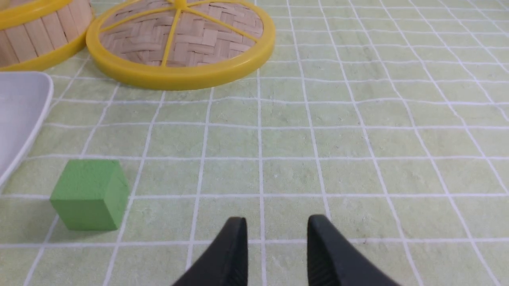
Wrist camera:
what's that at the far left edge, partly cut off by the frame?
a whitish rounded dish or bowl

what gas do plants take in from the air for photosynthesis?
plants take in carbon dioxide for photosynthesis.

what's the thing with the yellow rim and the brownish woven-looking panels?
it looks like a round basket or its lid, with a yellow rim and woven panels.

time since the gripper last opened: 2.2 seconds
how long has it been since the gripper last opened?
it's been 2.2 seconds since the gripper last opened.

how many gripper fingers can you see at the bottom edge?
there are two gripper fingers.

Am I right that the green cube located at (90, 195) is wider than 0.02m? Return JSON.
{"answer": true}

